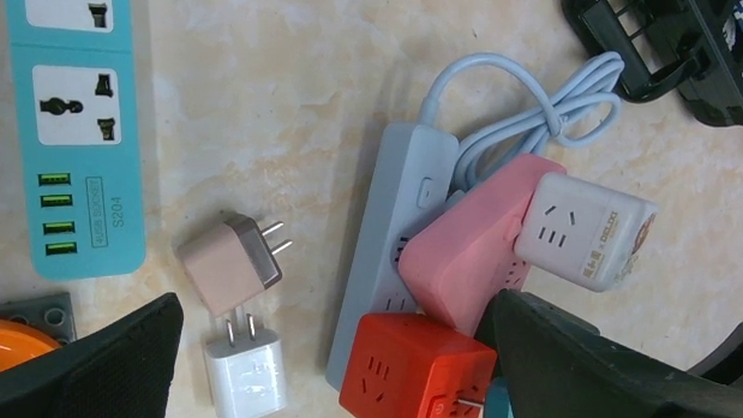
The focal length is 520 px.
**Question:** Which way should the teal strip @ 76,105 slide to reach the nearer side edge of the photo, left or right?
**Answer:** Left

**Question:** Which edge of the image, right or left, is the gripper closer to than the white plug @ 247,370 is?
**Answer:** Right

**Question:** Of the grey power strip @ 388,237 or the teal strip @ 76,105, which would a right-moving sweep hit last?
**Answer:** The grey power strip

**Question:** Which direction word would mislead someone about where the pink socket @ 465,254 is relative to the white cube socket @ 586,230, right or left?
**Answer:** Right

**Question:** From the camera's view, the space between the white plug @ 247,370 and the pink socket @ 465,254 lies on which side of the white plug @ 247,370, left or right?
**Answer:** Right

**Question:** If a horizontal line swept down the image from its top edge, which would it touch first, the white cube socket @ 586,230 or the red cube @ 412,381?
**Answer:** The white cube socket

